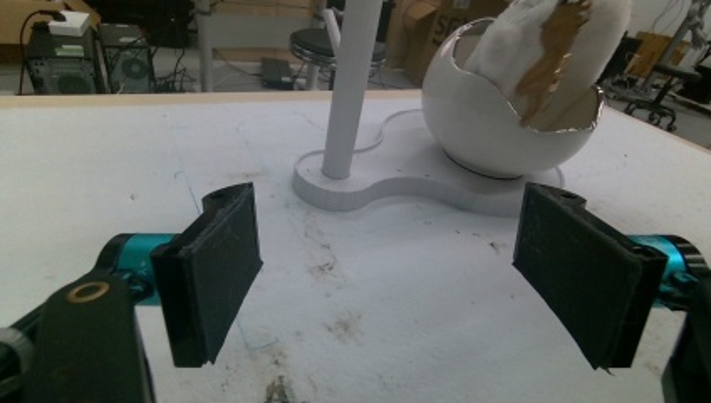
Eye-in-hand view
The spot at x=626, y=318 has a depth from the camera of 2.7 inches.
Of the spot at x=416, y=314 and the spot at x=203, y=165, the more distant from the viewpoint is the spot at x=203, y=165.
The estimated distance from the spot at x=356, y=333 to the spot at x=203, y=165 is 6.5 inches.
How much farther the spot at x=74, y=49 is than the spot at x=108, y=163 from the camera: 35.0 inches.
